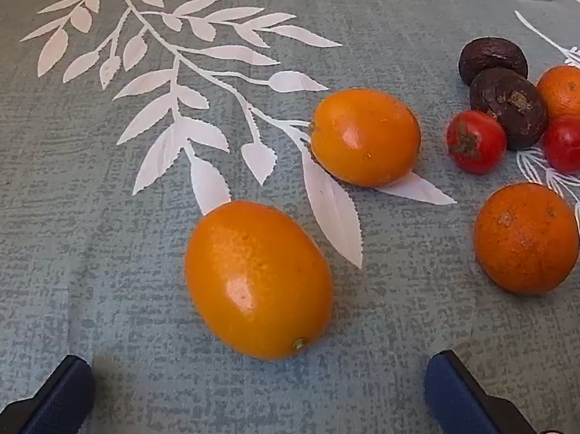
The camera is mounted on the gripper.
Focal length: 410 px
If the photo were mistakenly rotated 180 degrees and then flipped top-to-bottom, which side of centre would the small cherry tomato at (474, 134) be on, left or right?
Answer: left
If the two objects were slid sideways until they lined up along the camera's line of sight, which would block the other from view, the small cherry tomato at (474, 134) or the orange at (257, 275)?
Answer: the orange
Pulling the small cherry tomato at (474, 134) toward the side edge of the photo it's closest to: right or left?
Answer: right
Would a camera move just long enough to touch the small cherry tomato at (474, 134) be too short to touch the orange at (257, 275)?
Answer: no
